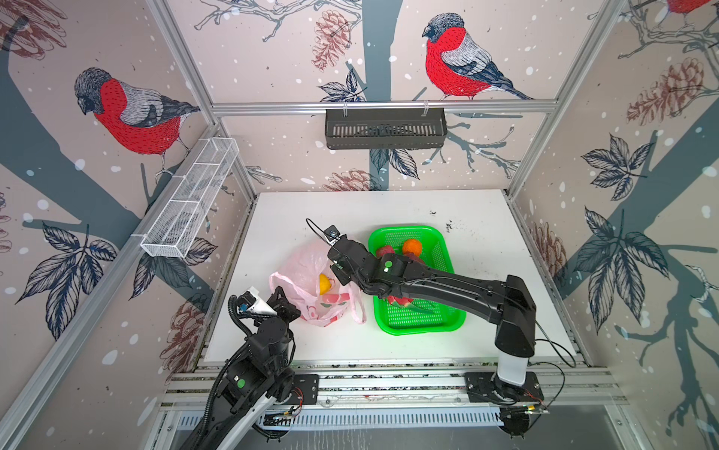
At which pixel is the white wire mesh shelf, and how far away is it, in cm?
(187, 200), 79.7 cm
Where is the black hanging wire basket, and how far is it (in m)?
(367, 128), 1.104 m
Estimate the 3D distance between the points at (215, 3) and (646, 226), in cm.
125.2
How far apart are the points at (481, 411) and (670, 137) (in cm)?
78.0
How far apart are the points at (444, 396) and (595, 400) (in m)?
0.404
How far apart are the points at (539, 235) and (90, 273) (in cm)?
136.7
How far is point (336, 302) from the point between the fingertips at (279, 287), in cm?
17.7
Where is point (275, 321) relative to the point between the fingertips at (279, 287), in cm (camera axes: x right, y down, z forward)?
5.0, 2.4, -18.4
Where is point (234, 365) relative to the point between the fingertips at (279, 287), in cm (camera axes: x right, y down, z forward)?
-2.9, 11.0, -19.4
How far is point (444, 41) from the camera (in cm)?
84.9
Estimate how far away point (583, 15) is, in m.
0.790
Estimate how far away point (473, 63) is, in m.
0.889
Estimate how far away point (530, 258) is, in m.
1.029
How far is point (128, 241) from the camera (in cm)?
63.4
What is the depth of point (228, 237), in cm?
114.3
